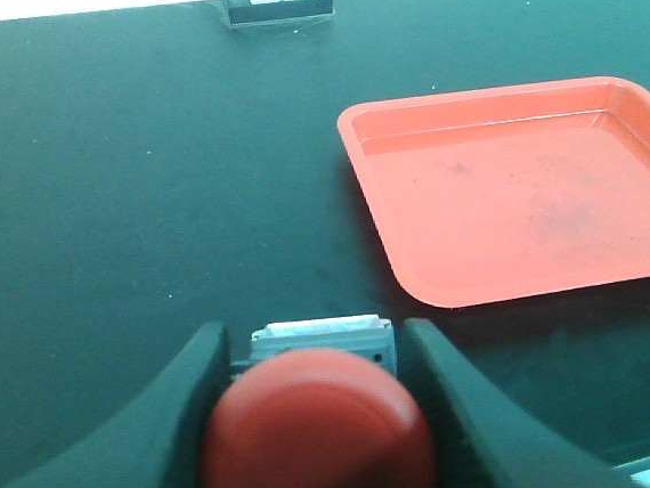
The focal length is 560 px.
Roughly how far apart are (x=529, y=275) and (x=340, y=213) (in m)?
0.17

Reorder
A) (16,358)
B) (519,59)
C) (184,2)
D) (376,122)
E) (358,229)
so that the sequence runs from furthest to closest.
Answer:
1. (184,2)
2. (519,59)
3. (376,122)
4. (358,229)
5. (16,358)

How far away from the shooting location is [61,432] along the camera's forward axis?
365 mm

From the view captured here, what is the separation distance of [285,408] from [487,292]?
34.2cm

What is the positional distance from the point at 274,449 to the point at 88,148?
21.79 inches

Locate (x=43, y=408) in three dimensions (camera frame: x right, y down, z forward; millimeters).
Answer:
(-185, 108, 376)

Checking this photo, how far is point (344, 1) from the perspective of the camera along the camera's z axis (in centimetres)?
81.9

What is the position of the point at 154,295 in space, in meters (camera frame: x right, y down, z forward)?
(-0.133, 0.040, 0.441)

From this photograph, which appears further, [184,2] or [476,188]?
[184,2]

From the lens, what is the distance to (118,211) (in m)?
0.51

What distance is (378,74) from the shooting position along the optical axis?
67.7 cm

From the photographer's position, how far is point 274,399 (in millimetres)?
91

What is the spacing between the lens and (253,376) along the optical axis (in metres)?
0.10

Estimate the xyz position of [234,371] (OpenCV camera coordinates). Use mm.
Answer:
(-19, 27, 119)

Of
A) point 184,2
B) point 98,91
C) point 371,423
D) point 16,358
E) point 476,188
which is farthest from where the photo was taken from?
point 184,2

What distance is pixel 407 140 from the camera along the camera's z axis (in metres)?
0.58

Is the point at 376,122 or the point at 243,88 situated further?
the point at 243,88

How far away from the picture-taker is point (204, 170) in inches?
21.66

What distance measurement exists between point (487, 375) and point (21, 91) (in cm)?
59.2

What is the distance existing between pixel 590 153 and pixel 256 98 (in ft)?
1.18

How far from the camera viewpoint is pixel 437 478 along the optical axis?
0.09 m

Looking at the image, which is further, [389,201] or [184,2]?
[184,2]
